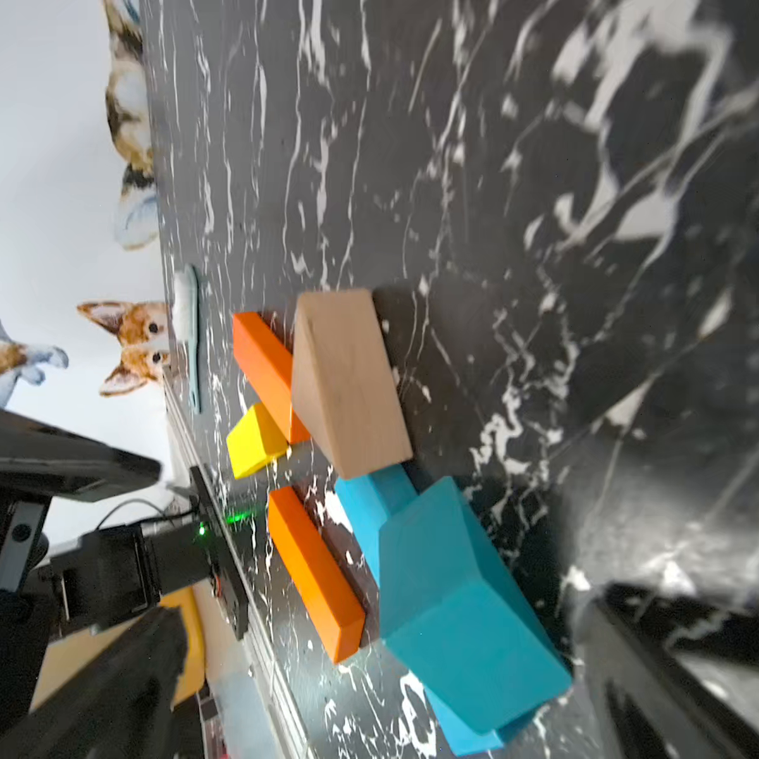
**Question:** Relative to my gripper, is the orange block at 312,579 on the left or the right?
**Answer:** Confirmed: left.

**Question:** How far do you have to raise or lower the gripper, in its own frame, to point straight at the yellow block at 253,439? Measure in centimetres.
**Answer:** The TCP, moving up or down in the end effector's frame to center on the yellow block at 253,439, needs to go 5.3 cm down.

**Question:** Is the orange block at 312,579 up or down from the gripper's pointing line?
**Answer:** To aim directly at the orange block at 312,579, the end effector must shift, in its own frame, down.

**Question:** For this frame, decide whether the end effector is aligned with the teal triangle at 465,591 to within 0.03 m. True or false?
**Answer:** true

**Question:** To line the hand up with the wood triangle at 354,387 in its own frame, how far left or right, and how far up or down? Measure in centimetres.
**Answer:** The gripper should go 1.1 cm to the left and 2.5 cm up.

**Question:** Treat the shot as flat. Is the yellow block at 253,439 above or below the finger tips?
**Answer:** In the shot, the yellow block at 253,439 is above the finger tips.

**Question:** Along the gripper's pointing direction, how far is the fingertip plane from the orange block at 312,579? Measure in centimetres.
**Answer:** 8.4 cm ahead.

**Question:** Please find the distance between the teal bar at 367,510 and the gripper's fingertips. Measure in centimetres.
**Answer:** Around 5.4 cm, I'd say.

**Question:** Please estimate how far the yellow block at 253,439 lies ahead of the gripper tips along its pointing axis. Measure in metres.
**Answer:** Estimated 0.150 m.

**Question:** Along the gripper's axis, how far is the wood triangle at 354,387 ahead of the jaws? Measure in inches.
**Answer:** 2.4 in from the fingertips.

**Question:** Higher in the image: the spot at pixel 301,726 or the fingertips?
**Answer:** The fingertips are higher in the image.

